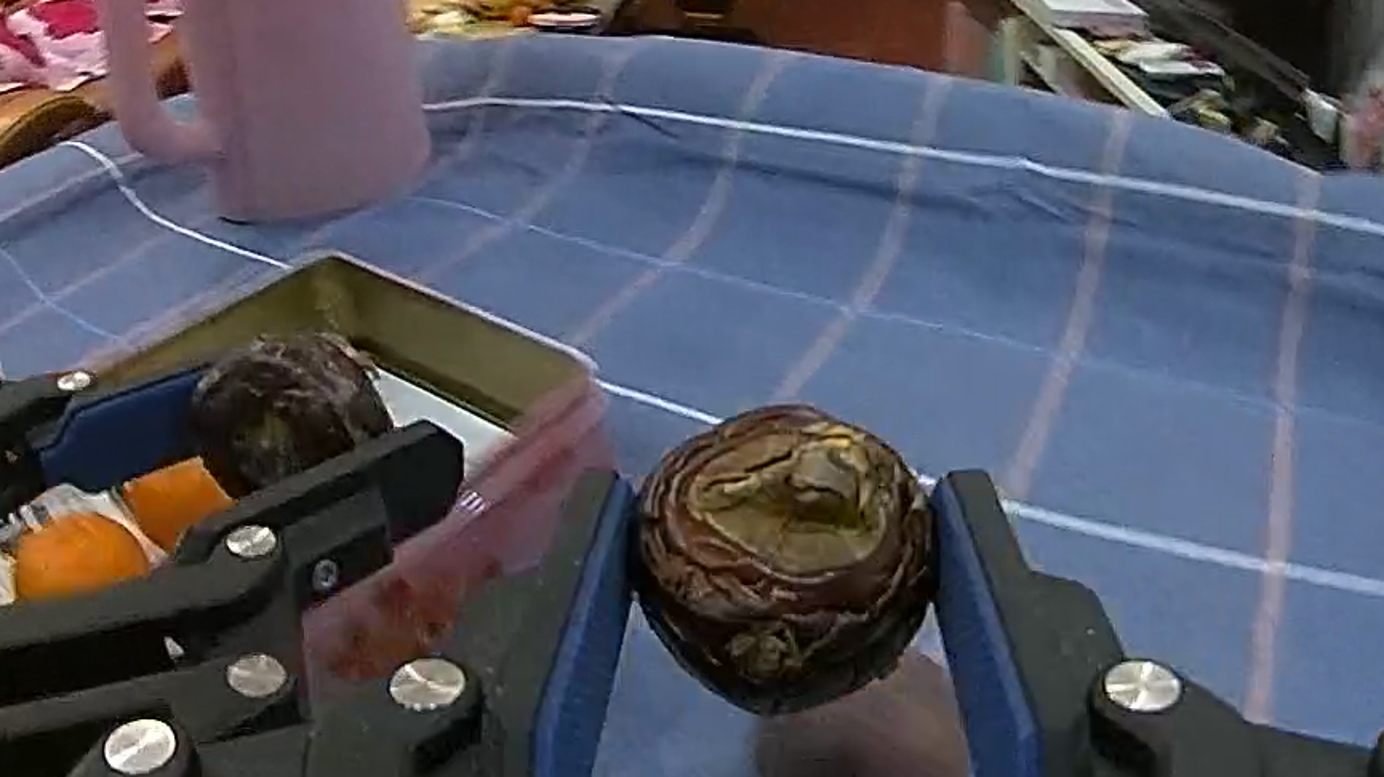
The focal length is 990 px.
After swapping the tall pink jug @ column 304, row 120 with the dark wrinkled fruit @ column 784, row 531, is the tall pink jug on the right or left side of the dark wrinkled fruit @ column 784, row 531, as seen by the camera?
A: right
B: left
A
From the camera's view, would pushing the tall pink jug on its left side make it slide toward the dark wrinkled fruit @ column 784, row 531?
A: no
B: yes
B
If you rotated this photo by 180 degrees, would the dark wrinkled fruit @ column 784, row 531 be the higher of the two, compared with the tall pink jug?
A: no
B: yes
B
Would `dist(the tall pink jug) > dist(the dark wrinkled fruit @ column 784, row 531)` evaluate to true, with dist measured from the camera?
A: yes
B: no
A
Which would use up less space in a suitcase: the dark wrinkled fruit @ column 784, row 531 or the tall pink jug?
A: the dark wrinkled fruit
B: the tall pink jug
A
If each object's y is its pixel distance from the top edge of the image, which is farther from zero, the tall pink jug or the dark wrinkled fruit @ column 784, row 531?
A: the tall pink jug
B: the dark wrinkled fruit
B
